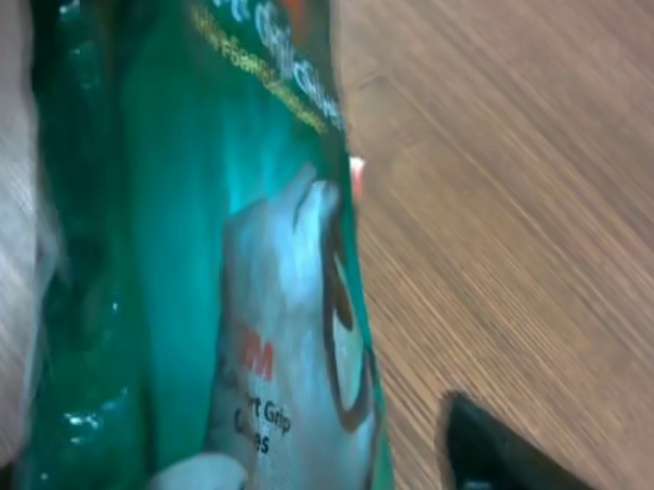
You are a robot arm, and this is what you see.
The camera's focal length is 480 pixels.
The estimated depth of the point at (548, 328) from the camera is 21.4 cm.
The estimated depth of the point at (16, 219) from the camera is 16.8 cm.
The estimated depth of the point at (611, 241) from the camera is 24.0 cm.
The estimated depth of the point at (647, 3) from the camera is 31.5 cm.
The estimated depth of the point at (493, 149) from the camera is 24.0 cm.
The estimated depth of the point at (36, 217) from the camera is 17.0 cm.
